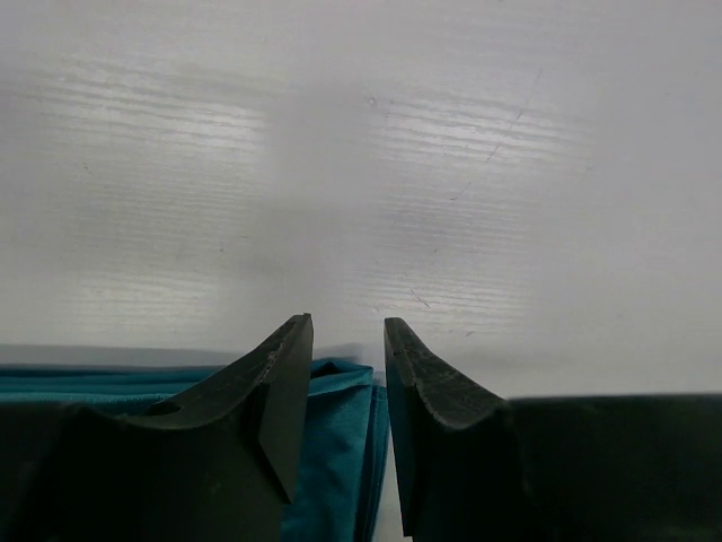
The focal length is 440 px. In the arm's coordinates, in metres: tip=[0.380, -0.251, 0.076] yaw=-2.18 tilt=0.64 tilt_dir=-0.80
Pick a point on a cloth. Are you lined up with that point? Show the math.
Cloth: pixel (344, 446)
Going straight down, the gripper lands at: (332, 277)
Offset right in the picture ≈ 0.004 m
Offset up in the picture ≈ -0.095 m
Picture right, in the arm's axes = (cos(yaw), sin(yaw)) = (cos(-2.18), sin(-2.18)) = (-0.572, -0.820)
Picture up, in the arm's axes = (-sin(yaw), cos(yaw)) = (0.820, -0.572)
Move = offset right × picture right + offset up × picture up = 0.004 × (-0.572, -0.820) + (-0.095) × (0.820, -0.572) = (-0.080, 0.051) m
Target = tip + move = (0.380, -0.251) + (-0.080, 0.051) = (0.300, -0.200) m
Distance to move = √((-0.080)² + 0.051²) = 0.095 m
Lined up (within 0.02 m)? 0.095 ≥ 0.02, so no
